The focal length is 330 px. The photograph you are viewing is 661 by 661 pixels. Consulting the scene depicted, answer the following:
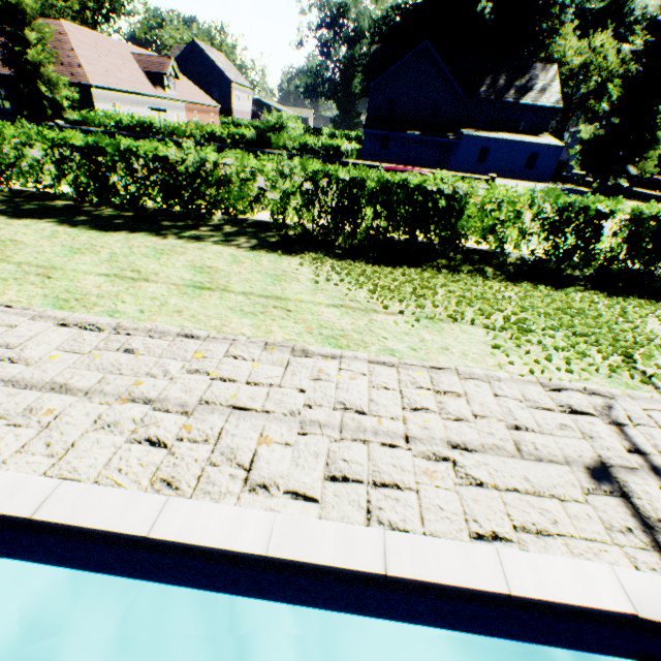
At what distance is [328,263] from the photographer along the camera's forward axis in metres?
7.32

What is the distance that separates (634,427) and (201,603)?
4919 millimetres

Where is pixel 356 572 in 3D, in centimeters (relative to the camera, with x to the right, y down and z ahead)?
(18, 166, 226)

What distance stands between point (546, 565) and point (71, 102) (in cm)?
3477

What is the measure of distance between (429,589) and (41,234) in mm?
9218

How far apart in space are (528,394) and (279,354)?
10.4ft

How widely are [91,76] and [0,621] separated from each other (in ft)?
114

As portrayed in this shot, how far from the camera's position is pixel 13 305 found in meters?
4.65

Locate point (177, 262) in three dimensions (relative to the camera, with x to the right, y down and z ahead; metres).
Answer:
(-3.04, -1.34, 6.55)

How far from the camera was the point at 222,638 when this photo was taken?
3334 mm

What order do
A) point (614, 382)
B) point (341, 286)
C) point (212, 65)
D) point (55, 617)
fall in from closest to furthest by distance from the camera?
point (55, 617) → point (614, 382) → point (341, 286) → point (212, 65)

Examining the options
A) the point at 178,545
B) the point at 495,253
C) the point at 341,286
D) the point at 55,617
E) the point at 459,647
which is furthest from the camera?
the point at 495,253

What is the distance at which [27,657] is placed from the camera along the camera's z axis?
3.86 metres

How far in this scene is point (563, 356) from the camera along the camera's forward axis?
16.2 ft

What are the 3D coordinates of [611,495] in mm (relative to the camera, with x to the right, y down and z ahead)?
(2563, 1500, 3010)

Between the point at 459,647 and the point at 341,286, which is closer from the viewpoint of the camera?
the point at 459,647

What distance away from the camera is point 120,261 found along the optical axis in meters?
6.31

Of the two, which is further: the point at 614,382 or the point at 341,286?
the point at 341,286

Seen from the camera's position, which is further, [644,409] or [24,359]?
[644,409]

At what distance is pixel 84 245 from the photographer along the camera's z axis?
6832 millimetres

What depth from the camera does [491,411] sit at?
12.5 feet

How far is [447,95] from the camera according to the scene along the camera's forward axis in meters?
36.1

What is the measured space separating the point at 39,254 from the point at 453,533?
797cm
